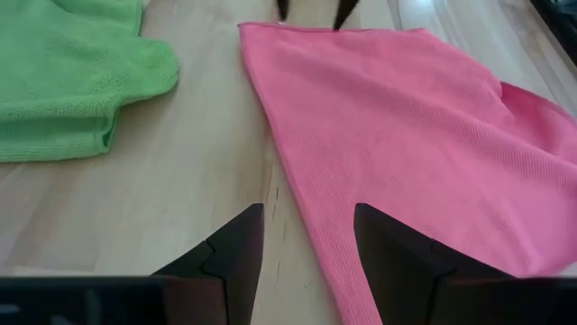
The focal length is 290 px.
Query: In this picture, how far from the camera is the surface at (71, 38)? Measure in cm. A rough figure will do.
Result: 23
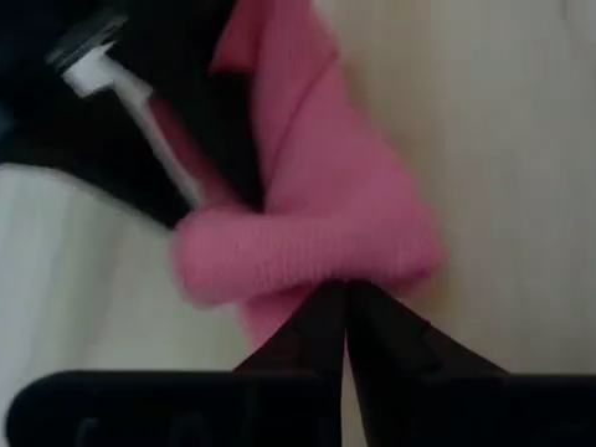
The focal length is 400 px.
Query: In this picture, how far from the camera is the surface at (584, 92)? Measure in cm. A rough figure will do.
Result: 12
